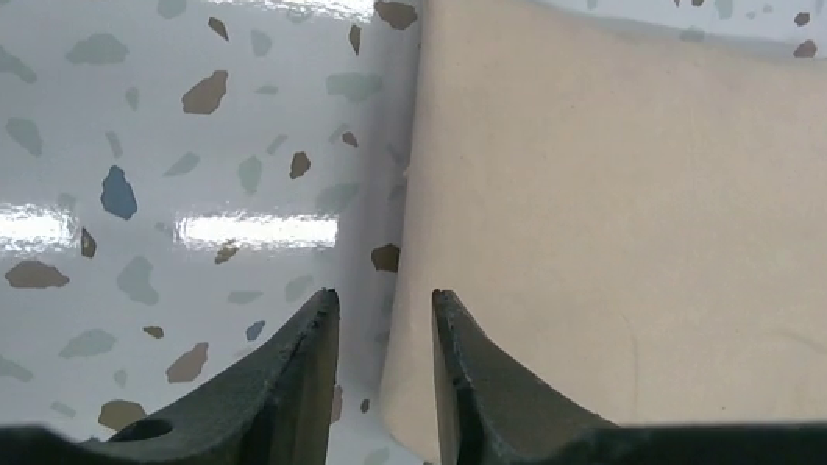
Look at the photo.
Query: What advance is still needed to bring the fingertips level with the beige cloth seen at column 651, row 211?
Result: 0.097 meters.
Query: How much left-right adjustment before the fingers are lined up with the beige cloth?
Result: Right by 0.114 meters.
